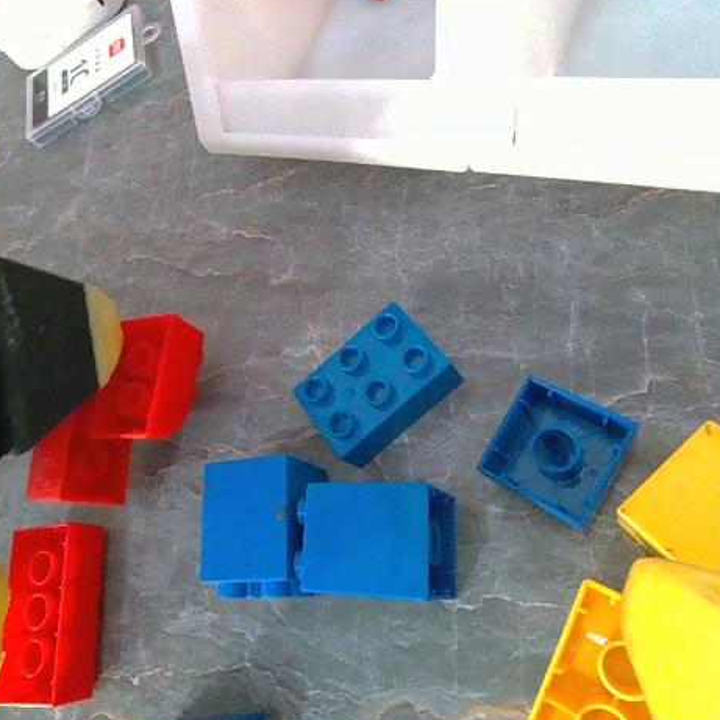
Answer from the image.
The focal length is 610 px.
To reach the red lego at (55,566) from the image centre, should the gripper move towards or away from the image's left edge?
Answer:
towards
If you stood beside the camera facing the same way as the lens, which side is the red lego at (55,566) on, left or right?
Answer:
left
